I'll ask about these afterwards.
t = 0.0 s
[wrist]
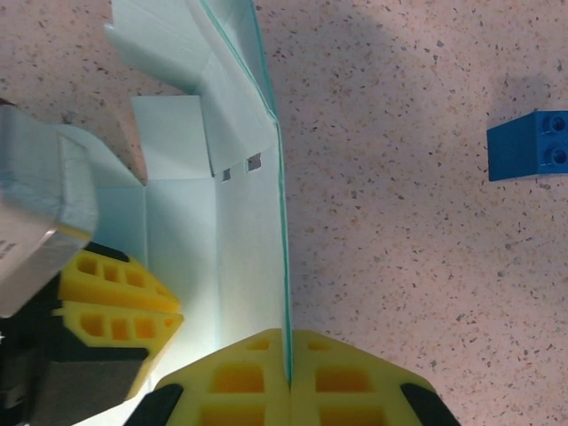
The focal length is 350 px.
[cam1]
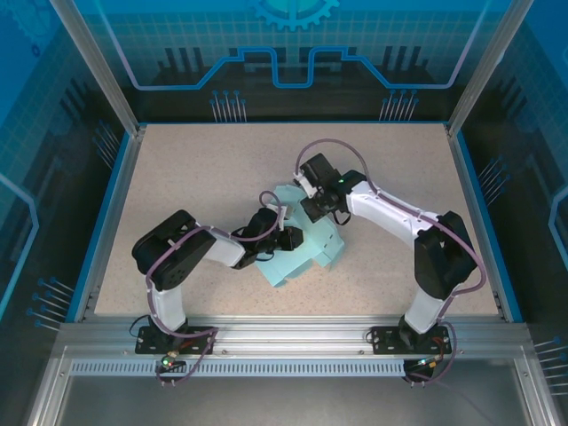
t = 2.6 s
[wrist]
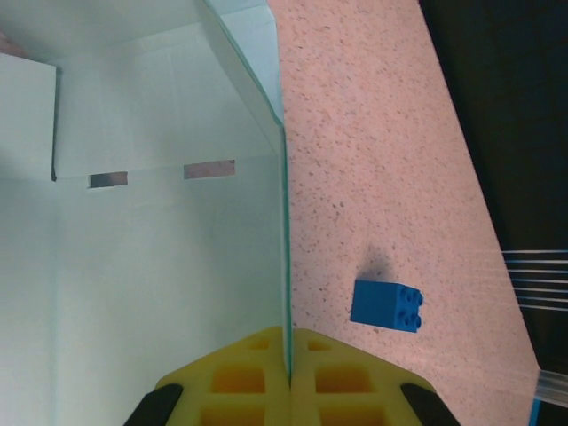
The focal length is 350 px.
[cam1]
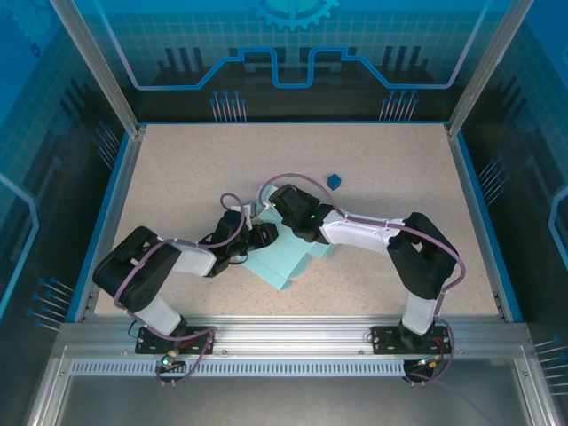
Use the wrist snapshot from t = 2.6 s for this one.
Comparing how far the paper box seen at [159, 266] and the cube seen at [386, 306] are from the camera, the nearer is the paper box.
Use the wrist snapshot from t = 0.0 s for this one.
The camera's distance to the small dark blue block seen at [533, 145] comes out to 17.4 centimeters.
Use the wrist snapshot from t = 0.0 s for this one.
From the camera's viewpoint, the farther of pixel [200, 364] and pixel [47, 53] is pixel [47, 53].
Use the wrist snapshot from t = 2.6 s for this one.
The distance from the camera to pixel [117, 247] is 14.4 centimeters.
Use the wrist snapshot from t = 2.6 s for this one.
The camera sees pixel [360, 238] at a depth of 28.0 centimeters.
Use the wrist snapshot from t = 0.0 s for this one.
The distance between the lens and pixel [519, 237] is 21.1 centimeters.
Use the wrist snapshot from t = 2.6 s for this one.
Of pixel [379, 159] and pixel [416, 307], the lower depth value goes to pixel [416, 307].
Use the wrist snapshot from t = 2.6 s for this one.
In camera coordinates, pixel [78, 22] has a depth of 12.7 centimeters.
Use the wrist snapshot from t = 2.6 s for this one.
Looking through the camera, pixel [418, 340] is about 32.8 centimeters away.
